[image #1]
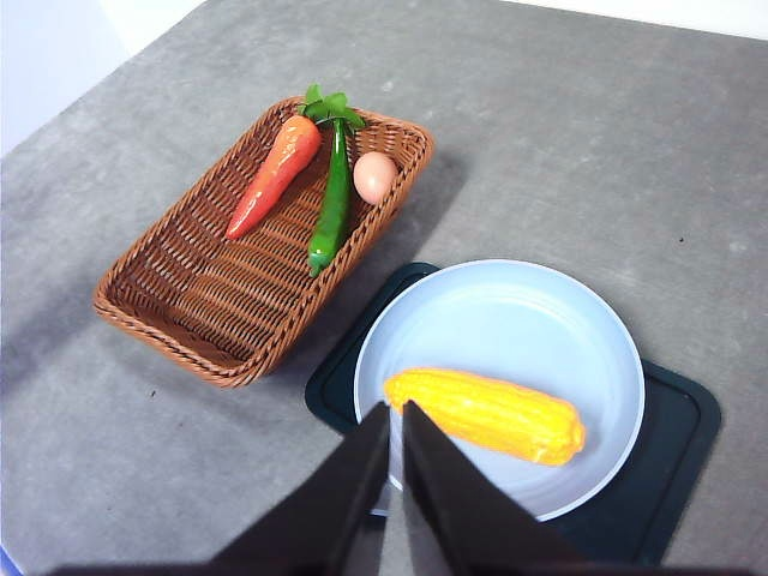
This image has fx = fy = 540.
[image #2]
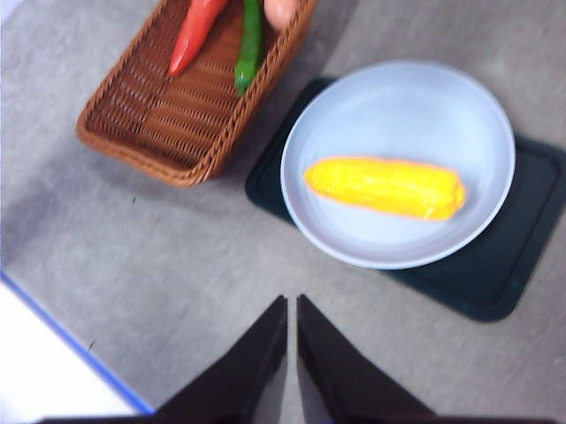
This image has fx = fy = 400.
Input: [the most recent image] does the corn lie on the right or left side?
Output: right
